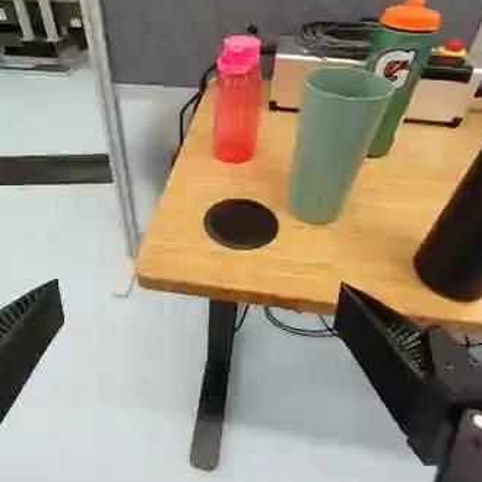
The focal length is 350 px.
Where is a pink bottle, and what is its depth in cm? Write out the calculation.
Location: (235, 98)
Endpoints: (233, 163), (242, 33)
Span in pixels = √((242 - 233)² + (163 - 33)²) = 130 px
Real span ≈ 17.9 cm
Depth = focal length × real span / span in pixels = 350 × 17.9 / 130 = 48.2 cm
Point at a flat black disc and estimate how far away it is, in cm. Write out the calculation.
Location: (243, 225)
Endpoints: (203, 224), (278, 224)
Span in pixels = 278 - 203 = 75 px
Real span ≈ 9.3 cm
Depth = focal length × real span / span in pixels = 350 × 9.3 / 75 = 43.4 cm
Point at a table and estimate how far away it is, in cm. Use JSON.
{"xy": [183, 234], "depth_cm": 42.6}
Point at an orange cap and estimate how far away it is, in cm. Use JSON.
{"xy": [411, 16], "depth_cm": 43.8}
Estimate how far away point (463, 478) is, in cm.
8.7
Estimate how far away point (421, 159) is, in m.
0.552
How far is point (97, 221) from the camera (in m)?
1.451
